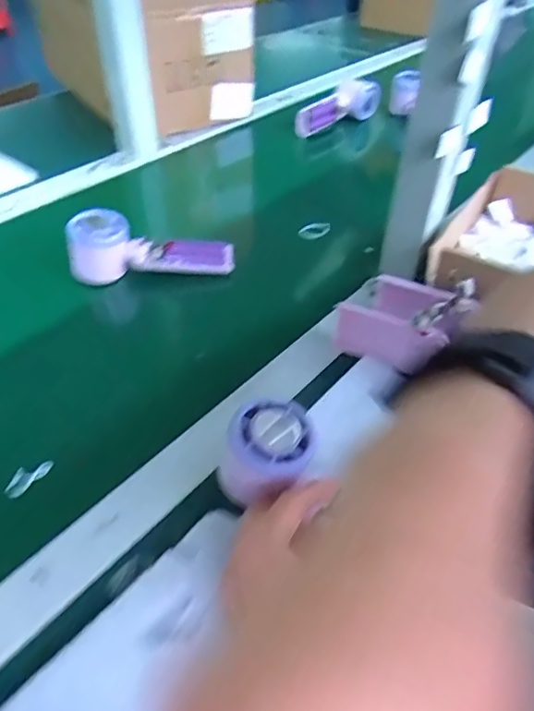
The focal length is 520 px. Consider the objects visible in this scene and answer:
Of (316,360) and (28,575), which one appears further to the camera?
(316,360)

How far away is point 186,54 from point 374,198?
0.810 metres

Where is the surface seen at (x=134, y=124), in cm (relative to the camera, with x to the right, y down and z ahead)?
(-18.3, -31.9, 71.0)

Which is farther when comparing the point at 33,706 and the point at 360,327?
the point at 360,327

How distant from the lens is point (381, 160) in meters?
1.262

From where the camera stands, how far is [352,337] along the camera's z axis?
18.04 inches

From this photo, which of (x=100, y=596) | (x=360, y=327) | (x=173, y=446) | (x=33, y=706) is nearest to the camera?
(x=33, y=706)

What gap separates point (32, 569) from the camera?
32.7 cm

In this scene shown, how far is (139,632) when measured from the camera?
0.974ft

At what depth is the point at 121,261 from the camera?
53.8 centimetres

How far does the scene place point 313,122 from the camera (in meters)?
0.821

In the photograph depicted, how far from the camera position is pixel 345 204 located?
1.503 m

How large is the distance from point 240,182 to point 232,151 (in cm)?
6.7

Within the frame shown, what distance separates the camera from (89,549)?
33.5 cm

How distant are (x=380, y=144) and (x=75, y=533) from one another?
3.687ft

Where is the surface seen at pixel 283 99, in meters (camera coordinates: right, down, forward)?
(0.028, -0.437, 0.878)

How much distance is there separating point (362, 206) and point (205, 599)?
1333mm

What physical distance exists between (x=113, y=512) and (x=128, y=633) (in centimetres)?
8.2

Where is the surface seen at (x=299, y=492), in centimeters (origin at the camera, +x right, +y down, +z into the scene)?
(2.0, 8.2, 30.7)

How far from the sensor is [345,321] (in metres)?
0.456

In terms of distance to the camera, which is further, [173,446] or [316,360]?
[316,360]

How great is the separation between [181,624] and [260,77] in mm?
1476

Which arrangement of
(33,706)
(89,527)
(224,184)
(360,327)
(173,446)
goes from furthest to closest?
(224,184) → (360,327) → (173,446) → (89,527) → (33,706)
